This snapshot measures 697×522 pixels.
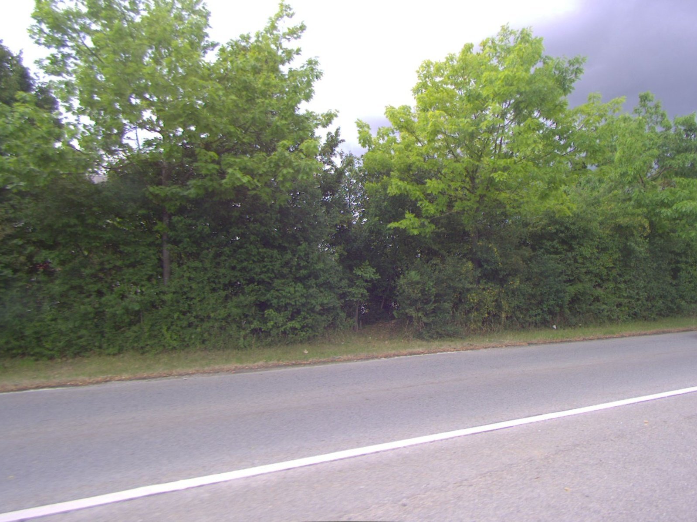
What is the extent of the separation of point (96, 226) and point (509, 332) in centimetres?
943

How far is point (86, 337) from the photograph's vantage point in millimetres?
8549

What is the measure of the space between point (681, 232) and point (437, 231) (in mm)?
8604

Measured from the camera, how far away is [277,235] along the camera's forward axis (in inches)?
408

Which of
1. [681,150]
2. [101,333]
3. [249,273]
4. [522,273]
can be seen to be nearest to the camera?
[101,333]

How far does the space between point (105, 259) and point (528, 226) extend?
44.9 ft

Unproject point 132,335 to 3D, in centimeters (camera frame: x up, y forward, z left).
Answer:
(-144, 863, 433)

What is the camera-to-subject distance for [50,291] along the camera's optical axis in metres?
8.51

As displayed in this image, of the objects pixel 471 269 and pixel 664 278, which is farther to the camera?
pixel 664 278

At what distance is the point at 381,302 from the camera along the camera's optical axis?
1437 cm

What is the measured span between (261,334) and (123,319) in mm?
2814

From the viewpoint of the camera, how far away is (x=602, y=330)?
1145 centimetres

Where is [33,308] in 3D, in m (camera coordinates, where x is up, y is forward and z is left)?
(-0.90, 8.45, 6.17)

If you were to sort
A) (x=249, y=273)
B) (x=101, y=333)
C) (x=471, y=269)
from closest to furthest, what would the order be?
(x=101, y=333) → (x=249, y=273) → (x=471, y=269)

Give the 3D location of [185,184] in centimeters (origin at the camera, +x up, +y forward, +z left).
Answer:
(149, 872, 329)

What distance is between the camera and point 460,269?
38.4ft

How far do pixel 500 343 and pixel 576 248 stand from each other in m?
6.93

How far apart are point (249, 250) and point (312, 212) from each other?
1.90 m

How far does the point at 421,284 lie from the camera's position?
37.9 feet

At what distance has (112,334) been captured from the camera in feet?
28.5

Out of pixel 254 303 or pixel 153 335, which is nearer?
pixel 153 335

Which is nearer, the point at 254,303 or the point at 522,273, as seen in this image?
the point at 254,303

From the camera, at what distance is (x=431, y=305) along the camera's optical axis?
1166cm
